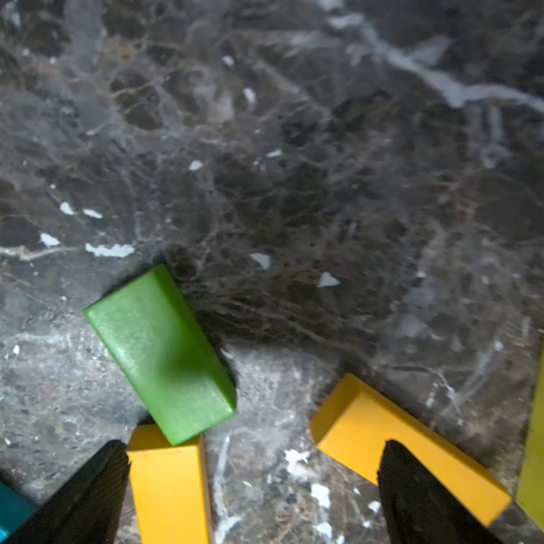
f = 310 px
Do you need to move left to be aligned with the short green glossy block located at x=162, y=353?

Yes

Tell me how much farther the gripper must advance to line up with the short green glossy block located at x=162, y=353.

25 mm

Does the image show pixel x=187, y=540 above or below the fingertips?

Below

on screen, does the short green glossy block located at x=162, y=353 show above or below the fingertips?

Above

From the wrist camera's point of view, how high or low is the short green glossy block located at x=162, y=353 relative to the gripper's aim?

Up by 15 mm

